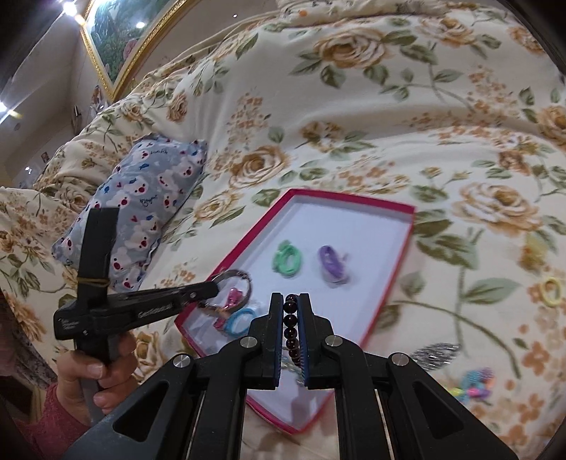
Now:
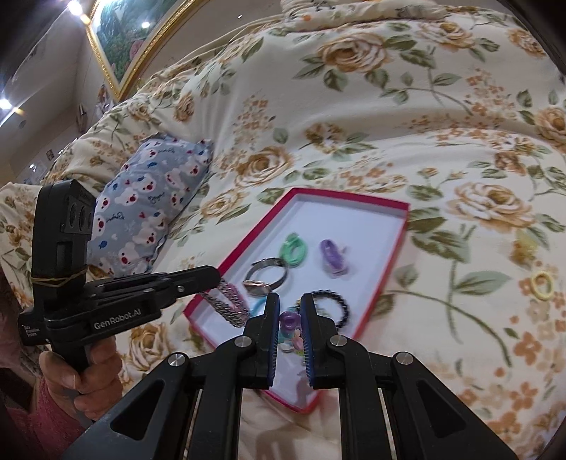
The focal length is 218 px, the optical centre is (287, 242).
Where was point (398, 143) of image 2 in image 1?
[399, 141]
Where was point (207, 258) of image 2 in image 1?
[201, 263]
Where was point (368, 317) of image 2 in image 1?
[372, 330]
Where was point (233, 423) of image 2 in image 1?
on the gripper
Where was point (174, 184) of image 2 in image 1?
[167, 186]
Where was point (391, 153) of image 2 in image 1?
[392, 152]
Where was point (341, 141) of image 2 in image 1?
[339, 139]
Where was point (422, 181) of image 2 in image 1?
[425, 181]
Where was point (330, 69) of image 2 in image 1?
[327, 65]
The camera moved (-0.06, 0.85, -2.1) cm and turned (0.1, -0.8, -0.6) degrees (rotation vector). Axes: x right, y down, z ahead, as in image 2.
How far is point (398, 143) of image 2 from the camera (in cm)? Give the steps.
Same point in image 1: (399, 141)
Lens distortion: too large to triangulate
Depth by eye: about 40.7 cm
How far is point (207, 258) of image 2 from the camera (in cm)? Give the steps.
Same point in image 1: (201, 263)
Lens distortion: small
Without the rotation = (201, 263) rotated by (-0.1, 0.8, 0.6) degrees = (204, 262)
Parallax in y = 262 - 258 = 4 px, too small to triangulate
Depth by eye: about 41.9 cm
